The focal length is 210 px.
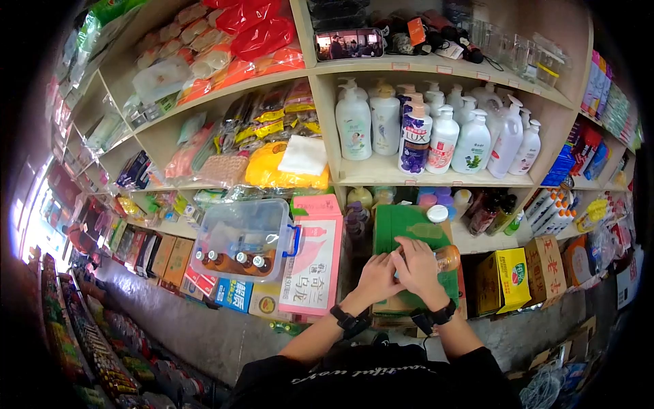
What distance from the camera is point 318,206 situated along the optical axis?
65.3 cm

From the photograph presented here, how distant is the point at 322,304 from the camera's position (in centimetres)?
50.4

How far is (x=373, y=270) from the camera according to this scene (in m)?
0.428

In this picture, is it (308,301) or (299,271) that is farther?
(299,271)

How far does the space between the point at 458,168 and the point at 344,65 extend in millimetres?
498

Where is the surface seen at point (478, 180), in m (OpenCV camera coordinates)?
(0.506, -0.056, 0.589)

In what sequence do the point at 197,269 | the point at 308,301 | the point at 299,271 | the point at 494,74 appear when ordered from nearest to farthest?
the point at 494,74 < the point at 308,301 < the point at 299,271 < the point at 197,269

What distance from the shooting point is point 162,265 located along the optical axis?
0.951 m

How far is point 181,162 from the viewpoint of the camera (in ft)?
2.351

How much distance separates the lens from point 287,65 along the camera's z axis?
40.0 centimetres

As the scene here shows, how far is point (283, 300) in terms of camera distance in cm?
53.4

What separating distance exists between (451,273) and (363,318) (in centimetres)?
25.4

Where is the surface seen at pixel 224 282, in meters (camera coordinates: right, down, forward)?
(-0.468, 0.380, 0.789)

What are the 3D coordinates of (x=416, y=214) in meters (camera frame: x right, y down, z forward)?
(0.244, 0.052, 0.559)

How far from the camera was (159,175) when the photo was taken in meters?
0.793

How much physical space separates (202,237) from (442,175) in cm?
92.8

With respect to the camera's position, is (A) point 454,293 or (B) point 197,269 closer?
(A) point 454,293

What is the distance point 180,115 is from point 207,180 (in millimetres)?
351

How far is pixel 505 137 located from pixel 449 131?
23.7 centimetres

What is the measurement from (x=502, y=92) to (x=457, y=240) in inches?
28.35

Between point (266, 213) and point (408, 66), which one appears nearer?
point (408, 66)

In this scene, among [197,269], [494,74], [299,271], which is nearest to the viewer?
[494,74]

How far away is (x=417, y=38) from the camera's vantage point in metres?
0.344
